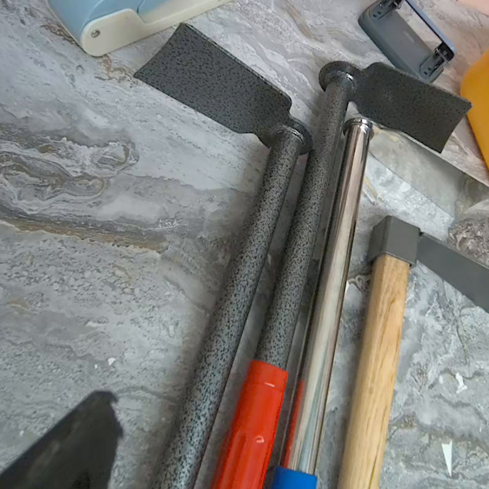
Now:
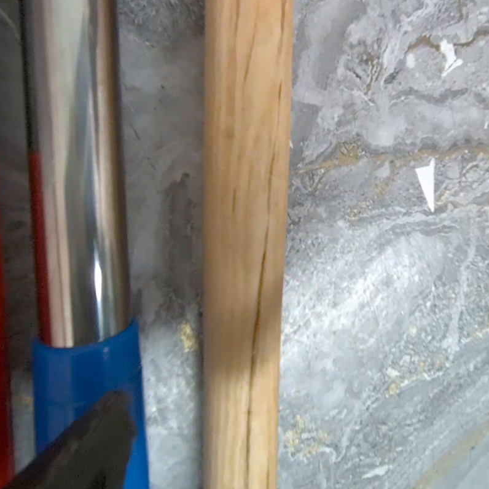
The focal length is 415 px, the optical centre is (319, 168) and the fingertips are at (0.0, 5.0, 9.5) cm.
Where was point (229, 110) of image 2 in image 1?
[372, 380]
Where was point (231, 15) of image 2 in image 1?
[379, 340]
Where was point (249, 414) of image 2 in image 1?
out of view
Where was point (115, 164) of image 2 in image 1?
[326, 392]
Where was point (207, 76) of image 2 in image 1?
[362, 361]
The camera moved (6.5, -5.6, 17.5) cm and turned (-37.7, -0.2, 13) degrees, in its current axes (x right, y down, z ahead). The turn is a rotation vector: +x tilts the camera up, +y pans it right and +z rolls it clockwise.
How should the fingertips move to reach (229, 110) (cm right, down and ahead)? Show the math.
In image 1: (372, 380)
Lens distortion: small
Without the rotation = (372, 380) rotated by (37.7, 0.2, -13) degrees = (381, 76)
Disparity in x = 381 - 229 = 152 px
Pixels from centre = 381 - 319 = 62 px
Depth = (focal length × move right - pixels from centre × move ahead) / disparity = (415 × 6.5 - 62 × 17.5) / 152 = (2697.5 - 1085) / 152 = 1612.5 / 152 = 10.6 cm
Right of the camera = (x - centre x) × depth / focal length = (229 - 319) × 10.6 / 415 = -2.3 cm
Down from the camera = (y - centre y) × depth / focal length = (110 - 168) × 10.6 / 415 = -1.5 cm
Offset = (right, down, depth) - fingertips = (-2.3, -1.5, 10.6) - (0.0, 5.0, 9.5) = (-2.3, -6.5, 1.1) cm
Between the fingers? no
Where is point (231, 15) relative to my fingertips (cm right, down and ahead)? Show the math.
In image 1: (379, 340)
Lens distortion: small
Without the rotation = (379, 340) rotated by (37.7, 0.2, -13) degrees = (383, 40)
Disparity in x = 383 - 231 = 152 px
Pixels from centre = 383 - 319 = 64 px
Depth = (focal length × move right - pixels from centre × move ahead) / disparity = (415 × 6.5 - 64 × 17.5) / 152 = (2697.5 - 1120) / 152 = 1577.5 / 152 = 10.4 cm
Right of the camera ≈ -2.2 cm
Down from the camera ≈ -3.6 cm
Offset = (right, down, depth) - fingertips = (-2.2, -3.6, 10.4) - (0.0, 5.0, 9.5) = (-2.2, -8.6, 0.9) cm
Between the fingers? no
